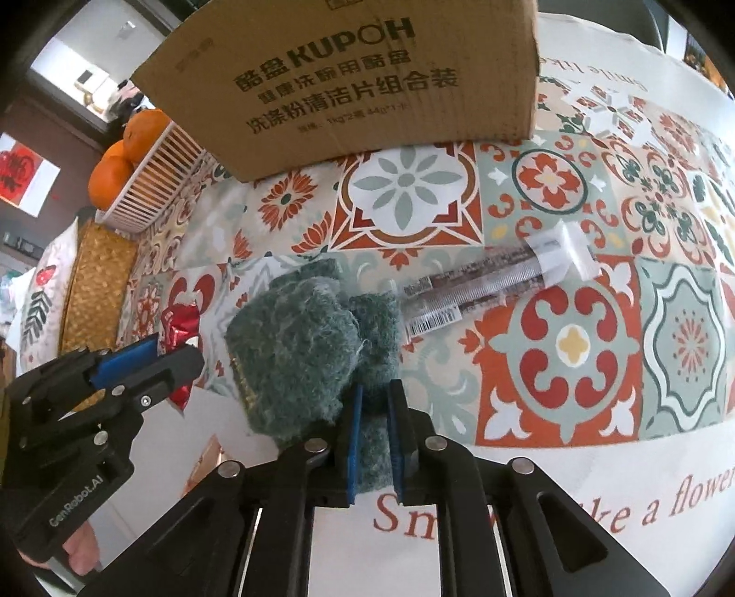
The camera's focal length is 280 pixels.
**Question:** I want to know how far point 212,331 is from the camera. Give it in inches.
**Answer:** About 7.5 inches from the camera.

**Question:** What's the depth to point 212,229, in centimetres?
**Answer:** The depth is 22.3 centimetres.

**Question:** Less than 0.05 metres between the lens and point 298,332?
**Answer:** no

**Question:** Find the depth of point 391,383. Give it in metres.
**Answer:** Its depth is about 0.113 metres.

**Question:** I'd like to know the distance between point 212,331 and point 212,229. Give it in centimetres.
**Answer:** Best guess: 10.1 centimetres.

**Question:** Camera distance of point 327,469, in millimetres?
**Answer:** Depth: 72 millimetres.

